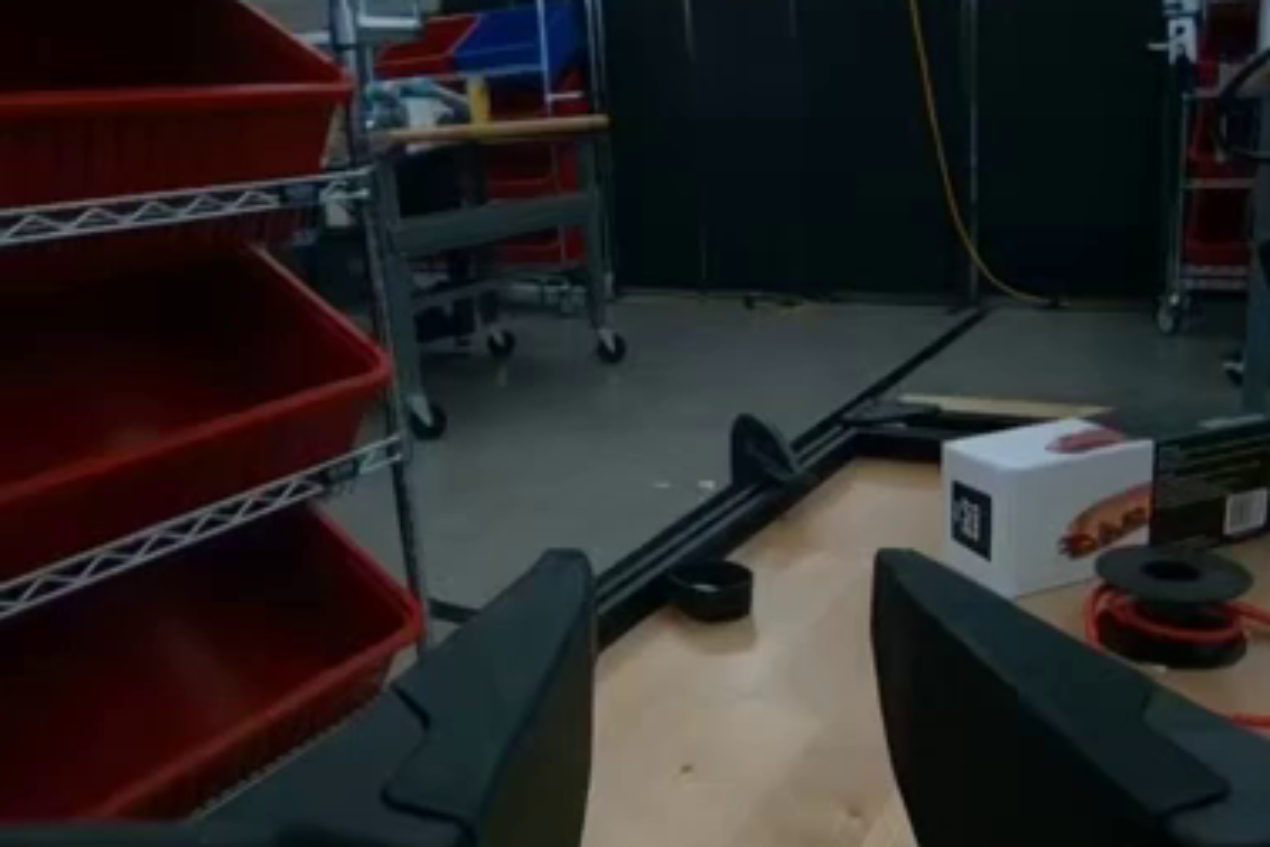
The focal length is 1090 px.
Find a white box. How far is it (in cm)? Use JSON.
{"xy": [1049, 505], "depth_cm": 55.7}
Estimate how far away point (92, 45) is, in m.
1.304
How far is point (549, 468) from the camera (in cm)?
303.5
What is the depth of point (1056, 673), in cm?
7.8
